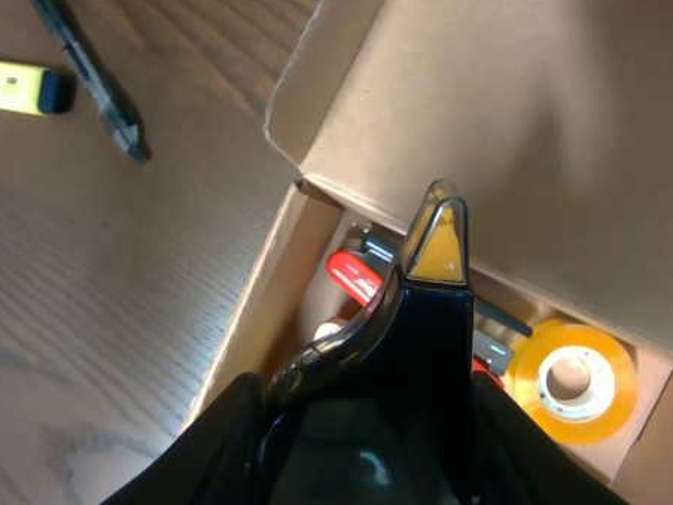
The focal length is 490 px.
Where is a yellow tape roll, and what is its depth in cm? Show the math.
Position in the image: (579, 416)
Opposite edges: (532, 337), (621, 425)
Apparent size = √((621 - 532)² + (425 - 337)²) = 125 px
True size ≈ 5.6 cm
Distance from the camera = focal length · true size / apparent size = 490 · 5.6 / 125 = 22.0 cm
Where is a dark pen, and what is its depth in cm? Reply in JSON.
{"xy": [116, 112], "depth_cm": 25.9}
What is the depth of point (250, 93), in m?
0.260
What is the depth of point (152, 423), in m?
0.265
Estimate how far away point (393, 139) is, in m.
0.152
